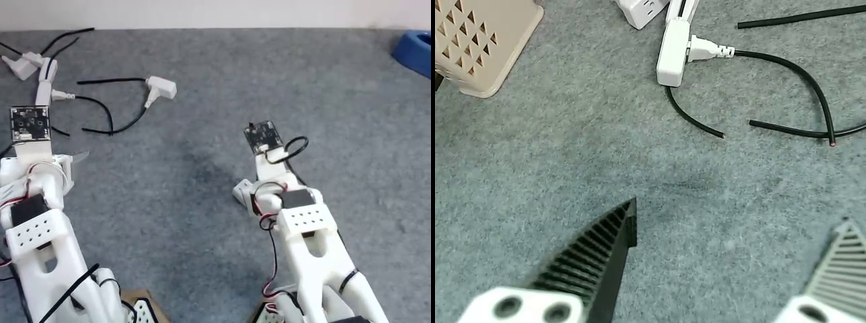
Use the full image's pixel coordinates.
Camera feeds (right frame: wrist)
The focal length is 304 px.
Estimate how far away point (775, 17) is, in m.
0.265
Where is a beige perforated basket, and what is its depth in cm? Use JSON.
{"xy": [482, 40], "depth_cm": 32.8}
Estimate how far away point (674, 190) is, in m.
0.231
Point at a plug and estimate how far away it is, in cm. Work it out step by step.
Position in the image: (708, 49)
Opposite edges: (689, 48), (733, 53)
Size in pixels = √((733 − 689)² + (53 − 48)²) = 44 px
Physical size ≈ 3.9 cm
Depth = focal length × physical size / size in pixels = 304 × 3.9 / 44 = 26.9 cm
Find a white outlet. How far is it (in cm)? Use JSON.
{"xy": [672, 56], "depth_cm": 24.3}
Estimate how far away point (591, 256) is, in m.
0.096
